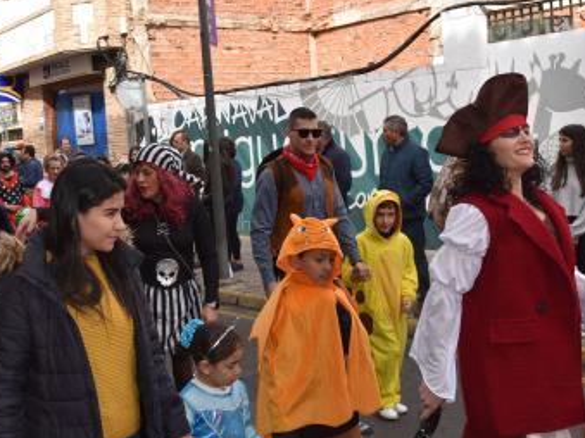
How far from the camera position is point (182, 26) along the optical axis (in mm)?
17536

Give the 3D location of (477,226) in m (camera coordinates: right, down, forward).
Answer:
(0.67, 0.03, 3.05)

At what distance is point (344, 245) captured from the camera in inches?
216

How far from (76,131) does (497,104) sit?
57.7 ft

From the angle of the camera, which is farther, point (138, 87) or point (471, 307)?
point (138, 87)

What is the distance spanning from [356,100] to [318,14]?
25.9 feet

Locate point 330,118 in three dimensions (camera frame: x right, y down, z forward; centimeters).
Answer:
(57, -155, 1256)

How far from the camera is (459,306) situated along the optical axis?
3.12 metres

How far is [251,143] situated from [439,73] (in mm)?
4127

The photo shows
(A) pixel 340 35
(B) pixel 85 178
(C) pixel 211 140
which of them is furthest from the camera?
(A) pixel 340 35

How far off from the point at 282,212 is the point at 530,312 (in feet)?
9.44

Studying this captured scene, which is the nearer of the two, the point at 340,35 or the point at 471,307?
the point at 471,307

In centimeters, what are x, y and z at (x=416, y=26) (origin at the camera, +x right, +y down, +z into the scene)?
(254, -396, 1699)

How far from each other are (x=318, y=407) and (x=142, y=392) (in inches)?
39.1

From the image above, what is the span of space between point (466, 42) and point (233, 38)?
27.9 feet

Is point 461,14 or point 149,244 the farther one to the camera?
point 461,14

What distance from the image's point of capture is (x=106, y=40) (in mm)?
16640

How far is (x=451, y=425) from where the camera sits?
5.35 meters

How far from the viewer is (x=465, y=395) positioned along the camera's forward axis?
321 cm

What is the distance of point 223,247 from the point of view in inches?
400

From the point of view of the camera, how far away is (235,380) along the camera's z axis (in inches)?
136

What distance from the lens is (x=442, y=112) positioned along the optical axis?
1088 cm

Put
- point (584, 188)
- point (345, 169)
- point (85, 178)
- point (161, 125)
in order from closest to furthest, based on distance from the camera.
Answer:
point (85, 178)
point (584, 188)
point (345, 169)
point (161, 125)
